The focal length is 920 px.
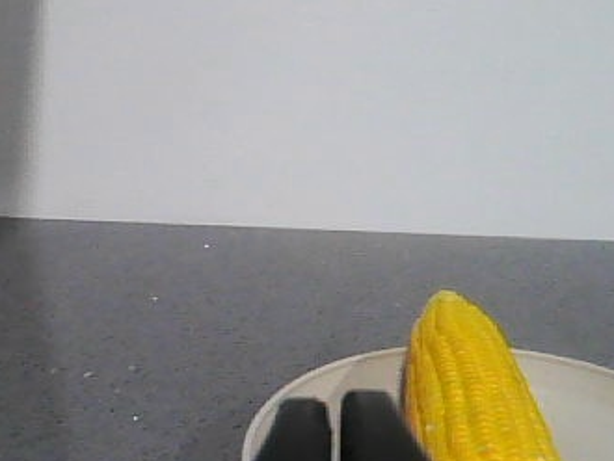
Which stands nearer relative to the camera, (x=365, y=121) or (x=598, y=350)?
(x=598, y=350)

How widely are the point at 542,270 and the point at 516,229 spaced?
87 mm

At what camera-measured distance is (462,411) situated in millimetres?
324

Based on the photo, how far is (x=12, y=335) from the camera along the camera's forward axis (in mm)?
489

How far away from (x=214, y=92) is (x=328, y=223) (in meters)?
0.129

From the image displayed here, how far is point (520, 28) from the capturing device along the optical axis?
0.653 meters

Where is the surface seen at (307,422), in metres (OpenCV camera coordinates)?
(0.000, 0.022, 0.105)

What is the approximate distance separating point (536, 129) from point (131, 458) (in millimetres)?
418

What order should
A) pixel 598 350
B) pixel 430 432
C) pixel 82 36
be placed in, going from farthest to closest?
pixel 82 36
pixel 598 350
pixel 430 432

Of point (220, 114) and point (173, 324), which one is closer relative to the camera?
point (173, 324)

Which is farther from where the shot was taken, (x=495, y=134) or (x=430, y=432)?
(x=495, y=134)

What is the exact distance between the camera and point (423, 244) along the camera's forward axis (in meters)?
0.663

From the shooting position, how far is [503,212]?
0.695 m

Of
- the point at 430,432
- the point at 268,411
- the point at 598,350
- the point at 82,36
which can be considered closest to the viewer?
the point at 430,432

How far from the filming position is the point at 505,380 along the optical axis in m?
0.343

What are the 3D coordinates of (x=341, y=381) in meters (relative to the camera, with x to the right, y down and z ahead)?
(0.015, 0.066, 0.398)

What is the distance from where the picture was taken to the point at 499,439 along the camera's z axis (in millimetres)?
304

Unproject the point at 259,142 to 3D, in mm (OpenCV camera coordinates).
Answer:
(-36, -65, 685)

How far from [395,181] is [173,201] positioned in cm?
16.8

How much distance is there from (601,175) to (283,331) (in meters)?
0.310

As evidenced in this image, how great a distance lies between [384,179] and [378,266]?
103 millimetres

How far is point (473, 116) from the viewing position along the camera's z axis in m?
0.674

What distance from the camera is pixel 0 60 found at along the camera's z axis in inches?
26.36
